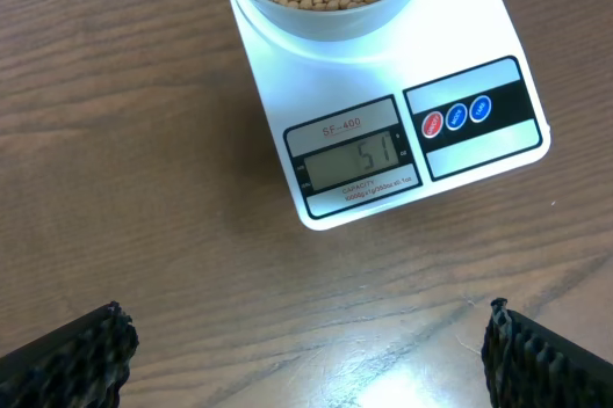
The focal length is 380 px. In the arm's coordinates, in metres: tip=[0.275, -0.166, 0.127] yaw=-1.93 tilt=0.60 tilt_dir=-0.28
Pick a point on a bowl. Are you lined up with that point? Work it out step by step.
Bowl: at (324, 26)
Where the gripper would land if it went straight down: (320, 287)
Gap right in the image ≈ 0.002 m
Gap up in the image ≈ 0.131 m
Image right, in the arm's axes = (cos(yaw), sin(yaw)) = (cos(-1.93), sin(-1.93)) = (-0.352, -0.936)
Image up, in the arm's axes = (-sin(yaw), cos(yaw)) = (0.936, -0.352)
Move = gap right × image right + gap up × image up = 0.002 × (-0.352, -0.936) + 0.131 × (0.936, -0.352) = (0.122, -0.048) m
Goal = tip + move = (0.275, -0.166) + (0.122, -0.048) = (0.397, -0.214) m
Distance to move = √(0.122² + (-0.048)²) = 0.131 m
Lined up (within 0.02 m)? 0.131 ≥ 0.02, so no
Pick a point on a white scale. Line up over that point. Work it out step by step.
White scale: at (404, 108)
Where the gripper would land if it went straight down: (320, 287)
Gap right in the image ≈ 0.048 m
Gap up in the image ≈ 0.103 m
Image right, in the arm's axes = (cos(yaw), sin(yaw)) = (cos(-1.93), sin(-1.93)) = (-0.352, -0.936)
Image up, in the arm's axes = (-sin(yaw), cos(yaw)) = (0.936, -0.352)
Move = gap right × image right + gap up × image up = 0.048 × (-0.352, -0.936) + 0.103 × (0.936, -0.352) = (0.080, -0.081) m
Goal = tip + move = (0.275, -0.166) + (0.080, -0.081) = (0.355, -0.247) m
Distance to move = √(0.080² + (-0.081)²) = 0.114 m
Lined up before the move (within 0.02 m)? 0.114 ≥ 0.02, so no
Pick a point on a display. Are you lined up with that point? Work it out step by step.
Display: at (360, 158)
Where the gripper would land if it went straight down: (320, 287)
Gap right in the image ≈ 0.022 m
Gap up in the image ≈ 0.075 m
Image right, in the arm's axes = (cos(yaw), sin(yaw)) = (cos(-1.93), sin(-1.93)) = (-0.352, -0.936)
Image up, in the arm's axes = (-sin(yaw), cos(yaw)) = (0.936, -0.352)
Move = gap right × image right + gap up × image up = 0.022 × (-0.352, -0.936) + 0.075 × (0.936, -0.352) = (0.062, -0.047) m
Goal = tip + move = (0.275, -0.166) + (0.062, -0.047) = (0.337, -0.213) m
Distance to move = √(0.062² + (-0.047)²) = 0.078 m
Lined up (within 0.02 m)? 0.078 ≥ 0.02, so no
